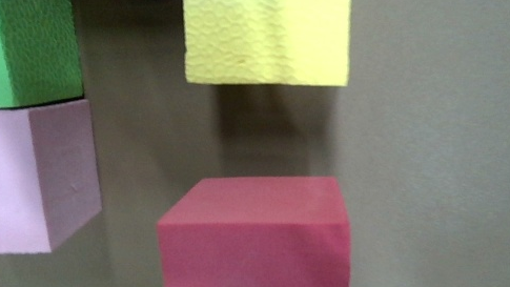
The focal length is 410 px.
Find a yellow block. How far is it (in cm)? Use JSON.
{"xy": [268, 5], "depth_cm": 14.0}
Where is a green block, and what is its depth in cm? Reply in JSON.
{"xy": [15, 26], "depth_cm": 15.9}
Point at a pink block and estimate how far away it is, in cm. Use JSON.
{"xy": [20, 173], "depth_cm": 16.8}
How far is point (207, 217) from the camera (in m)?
0.13
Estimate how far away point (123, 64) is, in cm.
21.0
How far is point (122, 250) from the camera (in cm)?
24.1
